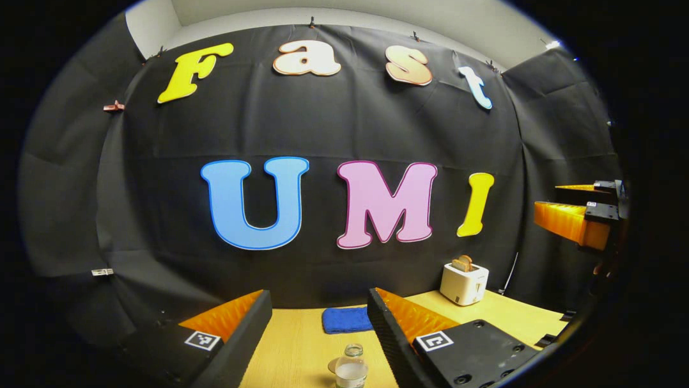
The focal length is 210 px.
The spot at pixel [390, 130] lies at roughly 25.7 inches from the camera.
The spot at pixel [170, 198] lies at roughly 19.8 inches from the camera.
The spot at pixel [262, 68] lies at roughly 21.6 inches from the camera.
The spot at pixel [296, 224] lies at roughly 23.1 inches from the camera.
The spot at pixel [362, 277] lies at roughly 26.7 inches from the camera.
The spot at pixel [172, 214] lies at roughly 19.9 inches from the camera.
